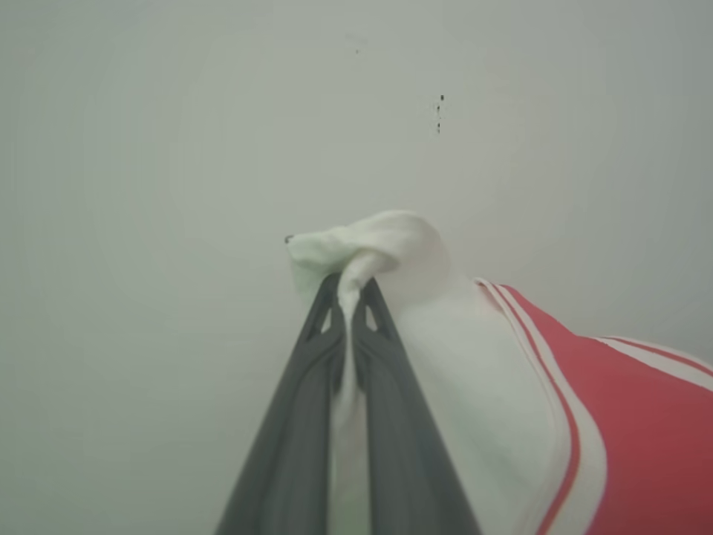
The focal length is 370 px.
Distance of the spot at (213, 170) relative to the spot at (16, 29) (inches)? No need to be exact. 11
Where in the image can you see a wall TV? wall TV not found
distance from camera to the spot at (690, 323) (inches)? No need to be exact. 17
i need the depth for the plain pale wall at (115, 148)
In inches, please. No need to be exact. 14
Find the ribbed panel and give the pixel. no ribbed panel in this image
